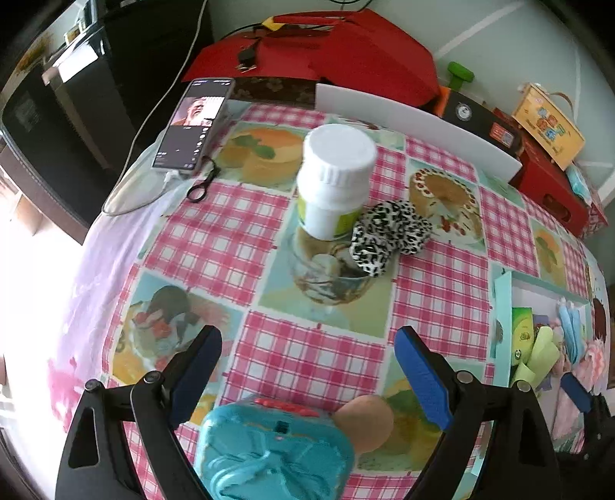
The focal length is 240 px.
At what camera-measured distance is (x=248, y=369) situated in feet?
0.579

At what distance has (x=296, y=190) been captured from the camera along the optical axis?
0.247 metres

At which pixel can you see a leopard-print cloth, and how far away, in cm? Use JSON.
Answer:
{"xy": [388, 237], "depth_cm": 20.7}

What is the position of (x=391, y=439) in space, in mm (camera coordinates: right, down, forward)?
(73, 150, 152)

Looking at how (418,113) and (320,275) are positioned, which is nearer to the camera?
(320,275)

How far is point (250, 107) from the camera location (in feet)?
1.007

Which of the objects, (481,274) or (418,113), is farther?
(418,113)

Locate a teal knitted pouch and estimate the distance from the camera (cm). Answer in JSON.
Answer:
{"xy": [275, 456], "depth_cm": 8.3}

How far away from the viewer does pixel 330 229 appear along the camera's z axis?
196 mm

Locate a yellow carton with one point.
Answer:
(548, 125)

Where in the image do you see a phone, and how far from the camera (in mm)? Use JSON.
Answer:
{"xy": [192, 123], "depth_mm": 247}

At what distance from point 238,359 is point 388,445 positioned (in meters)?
0.151

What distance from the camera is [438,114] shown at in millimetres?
281

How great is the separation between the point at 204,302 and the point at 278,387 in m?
0.098

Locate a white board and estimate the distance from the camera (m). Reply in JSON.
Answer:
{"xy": [415, 127], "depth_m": 0.313}

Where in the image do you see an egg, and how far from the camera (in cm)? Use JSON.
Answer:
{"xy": [365, 423], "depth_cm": 14.8}

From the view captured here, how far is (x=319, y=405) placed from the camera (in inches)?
6.58

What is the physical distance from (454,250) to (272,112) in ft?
1.022

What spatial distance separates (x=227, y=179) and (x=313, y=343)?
20.0 cm

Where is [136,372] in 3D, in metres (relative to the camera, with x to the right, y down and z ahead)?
(-0.156, 0.100, 0.158)

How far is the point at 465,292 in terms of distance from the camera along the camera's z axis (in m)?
0.207

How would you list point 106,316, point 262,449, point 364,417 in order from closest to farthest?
point 262,449, point 364,417, point 106,316

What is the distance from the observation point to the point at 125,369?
158 millimetres
